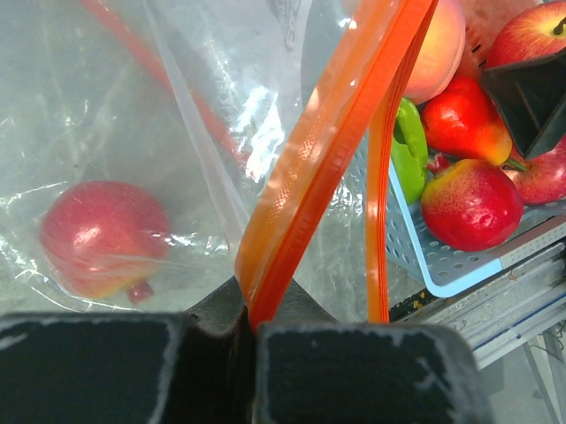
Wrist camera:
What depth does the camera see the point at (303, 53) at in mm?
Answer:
286mm
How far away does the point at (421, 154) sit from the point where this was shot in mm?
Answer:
278mm
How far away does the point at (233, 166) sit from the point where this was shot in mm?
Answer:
289mm
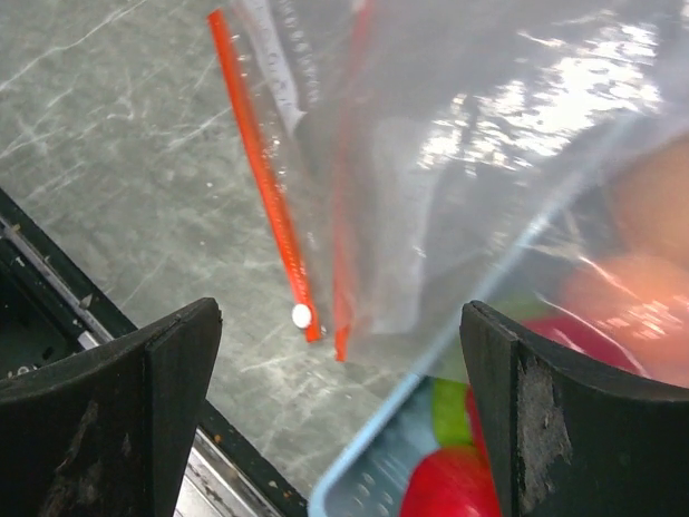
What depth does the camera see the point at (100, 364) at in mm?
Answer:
86mm
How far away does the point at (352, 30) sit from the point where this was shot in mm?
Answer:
320mm
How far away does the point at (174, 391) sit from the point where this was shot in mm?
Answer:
110mm
